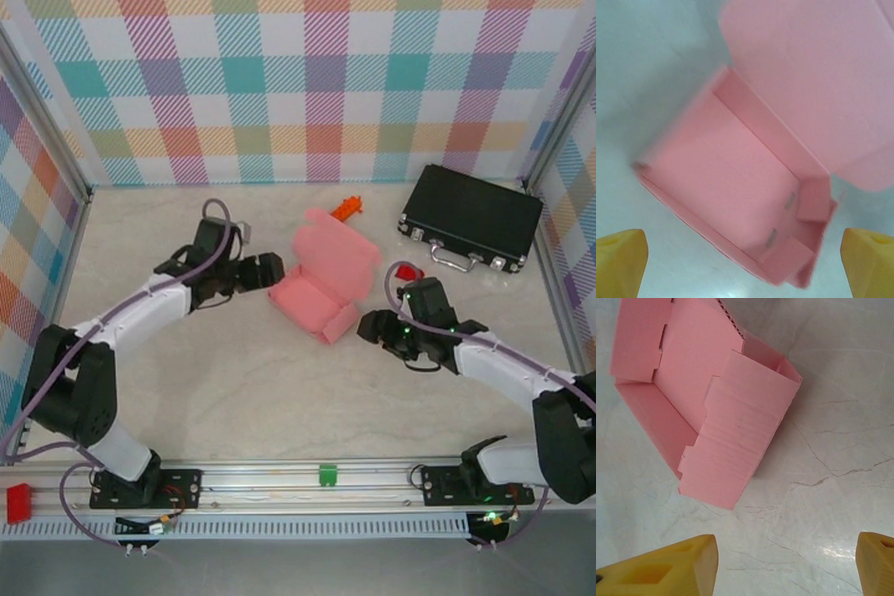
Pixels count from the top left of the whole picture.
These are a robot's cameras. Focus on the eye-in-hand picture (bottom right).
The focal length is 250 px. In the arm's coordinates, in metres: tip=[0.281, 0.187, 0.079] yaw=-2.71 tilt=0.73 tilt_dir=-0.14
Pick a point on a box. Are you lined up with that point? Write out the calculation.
Box: pixel (663, 381)
Going straight down, the gripper lands at: (855, 504)
Offset right in the picture: about -0.195 m
Offset up in the picture: about 0.094 m
Picture right, in the arm's axes = (cos(yaw), sin(yaw)) = (cos(-2.71), sin(-2.71)) = (-0.908, -0.418)
Picture up, in the arm's axes = (-sin(yaw), cos(yaw)) = (0.418, -0.908)
Move = offset right * picture right + offset up * picture up = -0.195 * (-0.908, -0.418) + 0.094 * (0.418, -0.908) = (0.216, -0.004) m
New position = tip + move = (0.281, 0.187) + (0.216, -0.004) = (0.497, 0.183) m
Distance to move = sqrt(0.216^2 + (-0.004)^2) = 0.216 m
Lined up (within 0.02 m)? 0.216 >= 0.02, so no
